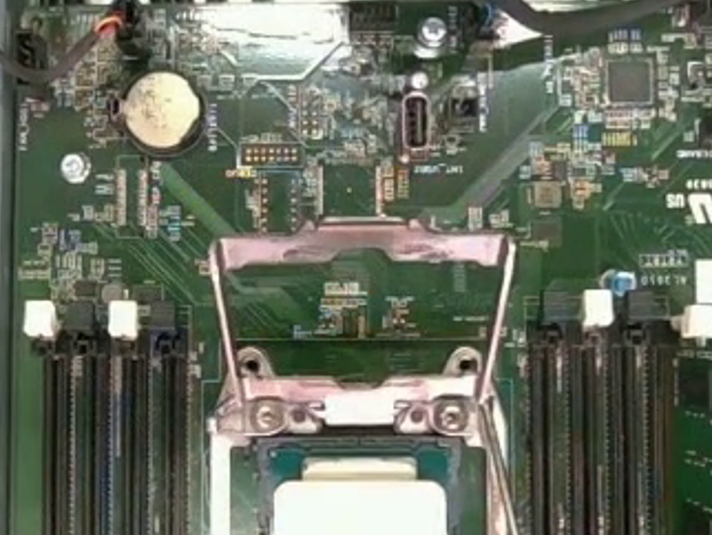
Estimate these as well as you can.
1. What's the depth to the spot at [640, 133], in centimetres? Format: JSON
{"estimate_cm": 23.3}
2. distance from camera to the pale silvery square chip at [363, 520], in centimetres? Format: JSON
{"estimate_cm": 21.7}
3. How far away does the spot at [423, 416] sit from the point where this was shot, in centimetres? Format: JSON
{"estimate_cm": 22.2}
4. what depth is the spot at [710, 489] at
Use centimetres. Format: JSON
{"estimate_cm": 20.6}
5. Kindly provide the distance between the spot at [423, 416] and the pale silvery square chip at [363, 520]. Use centimetres. Format: JSON
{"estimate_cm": 3.0}
6. Distance, the spot at [385, 166] to the spot at [542, 23], in centimetres? Format: JSON
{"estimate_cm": 5.3}
